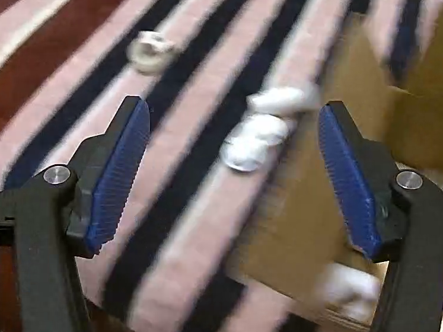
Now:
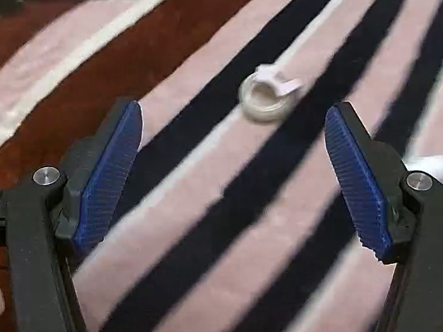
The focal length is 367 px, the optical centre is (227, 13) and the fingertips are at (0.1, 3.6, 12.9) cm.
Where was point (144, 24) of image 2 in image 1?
[62, 12]
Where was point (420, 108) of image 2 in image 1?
[274, 55]
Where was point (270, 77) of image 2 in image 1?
[151, 40]
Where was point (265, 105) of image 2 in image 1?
[146, 60]
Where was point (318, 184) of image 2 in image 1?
[190, 116]
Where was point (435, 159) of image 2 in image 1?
[283, 92]
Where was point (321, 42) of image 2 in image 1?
[193, 11]
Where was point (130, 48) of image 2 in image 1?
[52, 31]
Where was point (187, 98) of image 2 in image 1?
[94, 63]
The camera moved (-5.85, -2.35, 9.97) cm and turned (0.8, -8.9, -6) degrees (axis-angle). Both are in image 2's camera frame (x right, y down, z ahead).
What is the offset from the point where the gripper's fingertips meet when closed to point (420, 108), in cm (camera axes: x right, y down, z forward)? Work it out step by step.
Same point in image 1: (274, 55)
Lens distortion: too large to triangulate
Estimated depth ≈ 27.2 cm
Right of the camera ≈ 16.4 cm
Down from the camera ≈ 8.1 cm
Offset = (right, down, depth) − fingertips = (16.4, 8.1, 27.2) − (0.1, 3.6, 12.9) = (16.3, 4.5, 14.3) cm
If I closed now, would that point be between the fingertips? no
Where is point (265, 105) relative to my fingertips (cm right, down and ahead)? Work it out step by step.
Same point in image 1: (146, 60)
Lens distortion: small
With the camera's turn undone = (146, 60) rotated by (-0.8, 8.9, 6) degrees = (199, 58)
Disparity in x = 199 − 265 = -66 px
Pixels from centre = 199 − 227 = -28 px
Depth = (focal length × move right − pixels from centre × move ahead) ÷ disparity = (367 × (-5.85) − (-28) × 9.97) ÷ (-66) = (-2146.95 − (-279.16)) ÷ (-66) = -1867.79 ÷ (-66) = 28.3 cm
Right of the camera ≈ 3.0 cm
Down from the camera ≈ 7.3 cm
Offset = (right, down, depth) − fingertips = (3.0, 7.3, 28.3) − (0.1, 3.6, 12.9) = (2.9, 3.7, 15.4) cm
If I closed now, would that point be between the fingertips? no
